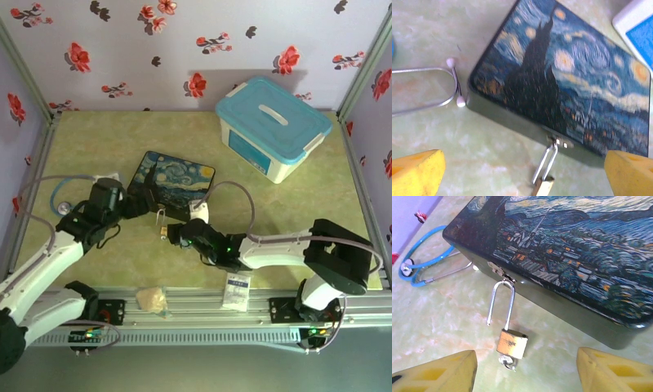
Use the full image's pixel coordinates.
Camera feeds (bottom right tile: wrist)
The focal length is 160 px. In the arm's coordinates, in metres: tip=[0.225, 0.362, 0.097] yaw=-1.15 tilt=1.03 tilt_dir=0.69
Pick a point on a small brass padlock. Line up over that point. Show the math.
Small brass padlock: pixel (511, 343)
Going straight down, the gripper lands at: (560, 369)
Gap right in the picture ~ -0.045 m
Gap up in the picture ~ 0.027 m
Picture right, in the arm's axes = (cos(yaw), sin(yaw)) = (cos(-1.15), sin(-1.15)) = (0.408, -0.913)
Picture up, in the arm's axes = (-sin(yaw), cos(yaw)) = (0.913, 0.408)
Move = gap right * picture right + gap up * picture up = -0.045 * (0.408, -0.913) + 0.027 * (0.913, 0.408) = (0.006, 0.052) m
Target = tip + move = (0.225, 0.362) + (0.006, 0.052) = (0.231, 0.414) m
Distance to move = sqrt(0.006**2 + 0.052**2) = 0.052 m
Already lined up (within 0.02 m)? 0.052 >= 0.02, so no
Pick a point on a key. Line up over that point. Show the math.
Key: pixel (507, 362)
Going straight down, the gripper lands at: (560, 369)
Gap right in the picture ~ -0.060 m
Gap up in the picture ~ 0.011 m
Picture right, in the arm's axes = (cos(yaw), sin(yaw)) = (cos(-1.15), sin(-1.15)) = (0.408, -0.913)
Picture up, in the arm's axes = (-sin(yaw), cos(yaw)) = (0.913, 0.408)
Move = gap right * picture right + gap up * picture up = -0.060 * (0.408, -0.913) + 0.011 * (0.913, 0.408) = (-0.014, 0.059) m
Target = tip + move = (0.225, 0.362) + (-0.014, 0.059) = (0.211, 0.421) m
Distance to move = sqrt((-0.014)**2 + 0.059**2) = 0.061 m
Already lined up (within 0.02 m)? 0.061 >= 0.02, so no
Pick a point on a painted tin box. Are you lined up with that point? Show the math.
Painted tin box: pixel (575, 248)
Going straight down, the gripper lands at: (560, 369)
Gap right in the picture ~ 0.040 m
Gap up in the picture ~ 0.070 m
Picture right, in the arm's axes = (cos(yaw), sin(yaw)) = (cos(-1.15), sin(-1.15)) = (0.408, -0.913)
Picture up, in the arm's axes = (-sin(yaw), cos(yaw)) = (0.913, 0.408)
Move = gap right * picture right + gap up * picture up = 0.040 * (0.408, -0.913) + 0.070 * (0.913, 0.408) = (0.080, -0.008) m
Target = tip + move = (0.225, 0.362) + (0.080, -0.008) = (0.305, 0.354) m
Distance to move = sqrt(0.080**2 + (-0.008)**2) = 0.080 m
Lined up (within 0.02 m)? 0.080 >= 0.02, so no
